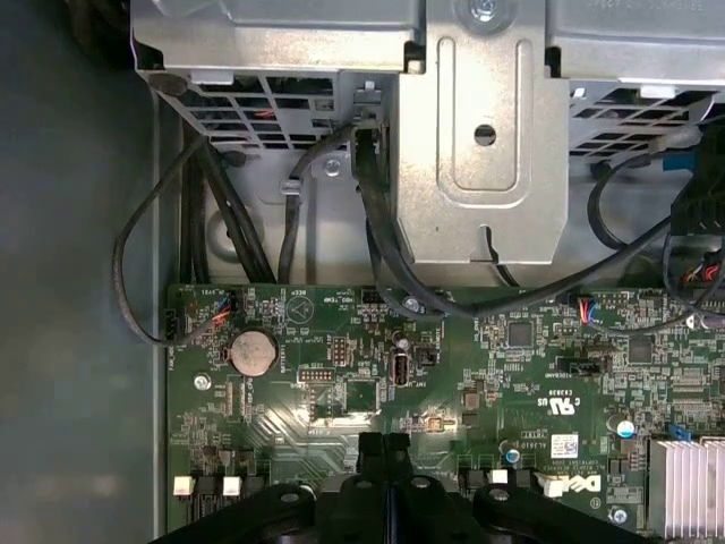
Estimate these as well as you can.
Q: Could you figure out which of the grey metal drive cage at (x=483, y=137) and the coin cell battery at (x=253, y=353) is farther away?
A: coin cell battery
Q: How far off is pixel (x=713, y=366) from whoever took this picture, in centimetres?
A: 21
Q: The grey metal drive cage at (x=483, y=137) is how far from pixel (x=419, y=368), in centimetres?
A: 11
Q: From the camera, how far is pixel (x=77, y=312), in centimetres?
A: 14
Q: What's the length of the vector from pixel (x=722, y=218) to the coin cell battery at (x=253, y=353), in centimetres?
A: 18
